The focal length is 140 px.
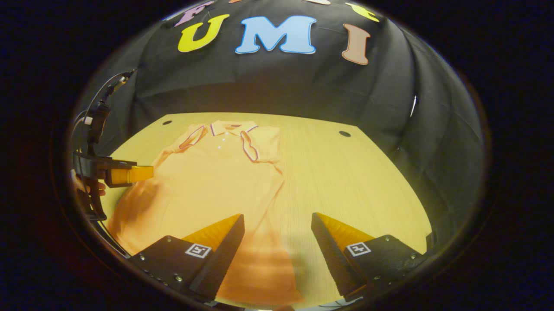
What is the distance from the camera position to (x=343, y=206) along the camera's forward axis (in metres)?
0.25

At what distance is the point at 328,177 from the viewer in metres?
0.32

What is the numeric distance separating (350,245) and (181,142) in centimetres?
45.0

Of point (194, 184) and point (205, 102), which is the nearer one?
point (194, 184)

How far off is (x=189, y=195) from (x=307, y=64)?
66.2 centimetres

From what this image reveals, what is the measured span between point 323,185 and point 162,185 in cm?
37.0

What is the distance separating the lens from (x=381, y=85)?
44.7cm

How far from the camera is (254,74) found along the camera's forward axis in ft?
1.62

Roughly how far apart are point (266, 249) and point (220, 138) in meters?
0.36

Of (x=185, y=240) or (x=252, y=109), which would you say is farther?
(x=252, y=109)

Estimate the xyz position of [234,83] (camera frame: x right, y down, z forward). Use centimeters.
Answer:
(-19.6, -39.2, 51.7)

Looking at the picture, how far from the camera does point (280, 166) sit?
1.070 ft

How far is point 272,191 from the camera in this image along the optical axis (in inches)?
10.38

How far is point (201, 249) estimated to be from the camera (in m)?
0.06

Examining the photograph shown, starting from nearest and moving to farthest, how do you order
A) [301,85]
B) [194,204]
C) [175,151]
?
[194,204] → [175,151] → [301,85]

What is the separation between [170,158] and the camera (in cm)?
30.1

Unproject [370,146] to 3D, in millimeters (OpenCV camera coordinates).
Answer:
(379, -58, 472)

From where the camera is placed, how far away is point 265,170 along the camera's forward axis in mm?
310

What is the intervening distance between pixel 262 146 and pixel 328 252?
0.34 m

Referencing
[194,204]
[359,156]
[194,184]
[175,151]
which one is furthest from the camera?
[359,156]

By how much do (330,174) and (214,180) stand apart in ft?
0.89

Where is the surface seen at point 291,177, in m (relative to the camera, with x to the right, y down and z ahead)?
(0.032, 0.046, 0.308)
